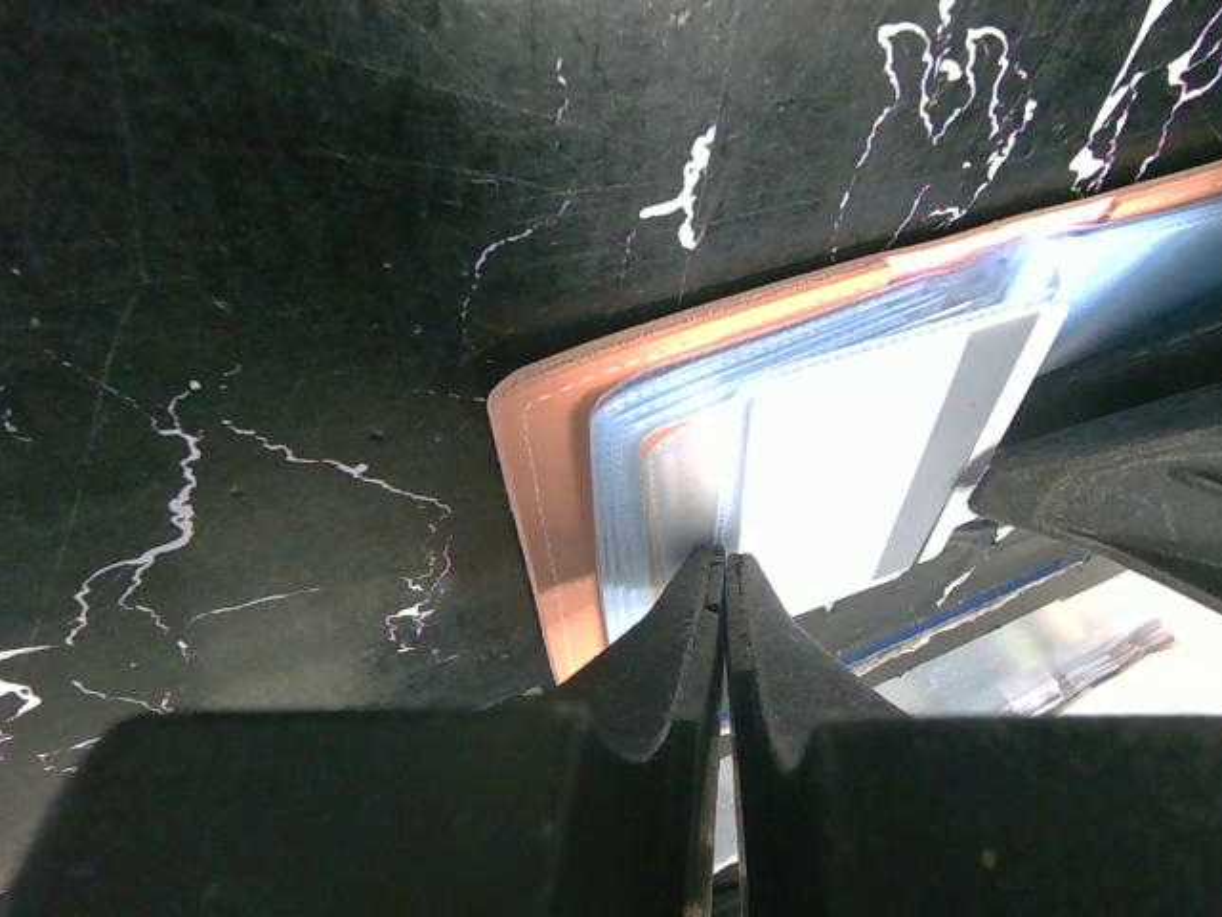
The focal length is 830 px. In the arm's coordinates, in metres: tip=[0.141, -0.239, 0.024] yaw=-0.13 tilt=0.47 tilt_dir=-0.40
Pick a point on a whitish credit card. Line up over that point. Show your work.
Whitish credit card: pixel (835, 480)
Going straight down, the gripper lands at: (689, 511)
Error right in the picture: about 0.024 m
Error up in the picture: about 0.012 m
Picture right, in the arm's axes = (cos(yaw), sin(yaw)) = (cos(-0.13), sin(-0.13)) = (0.992, -0.130)
Picture up, in the arm's axes = (-sin(yaw), cos(yaw)) = (0.130, 0.992)
Move = error right * picture right + error up * picture up = 0.024 * (0.992, -0.130) + 0.012 * (0.130, 0.992) = (0.025, 0.009) m
Goal = tip + move = (0.141, -0.239) + (0.025, 0.009) = (0.166, -0.230) m
Distance to move = sqrt(0.025^2 + 0.009^2) = 0.027 m
Lined up before the move (within 0.02 m)? 0.027 >= 0.02, so no
